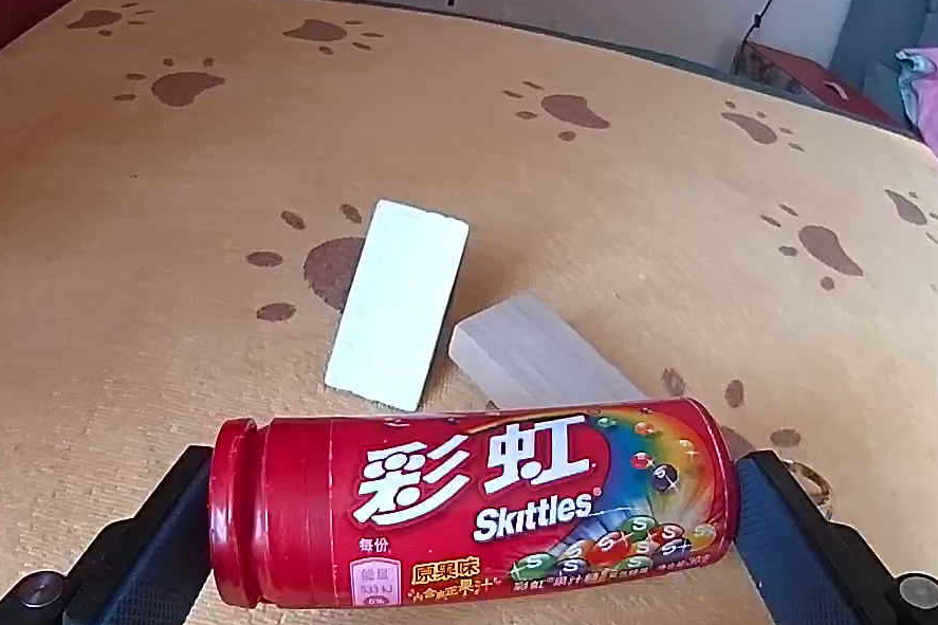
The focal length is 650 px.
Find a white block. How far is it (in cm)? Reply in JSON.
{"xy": [409, 262], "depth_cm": 19.3}
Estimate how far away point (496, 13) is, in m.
1.55
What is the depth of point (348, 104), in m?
0.33
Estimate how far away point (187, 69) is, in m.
0.33
